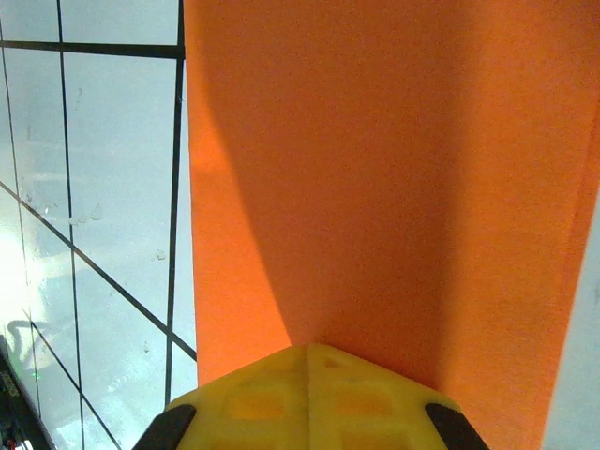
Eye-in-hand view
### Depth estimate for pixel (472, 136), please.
62 millimetres

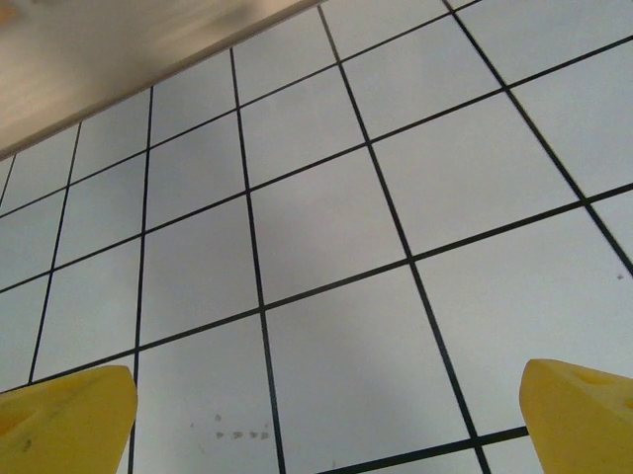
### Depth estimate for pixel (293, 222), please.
278 millimetres

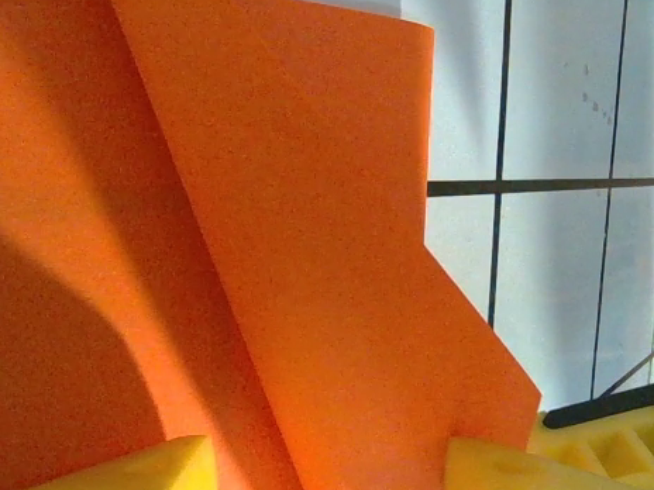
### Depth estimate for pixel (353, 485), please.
99 millimetres

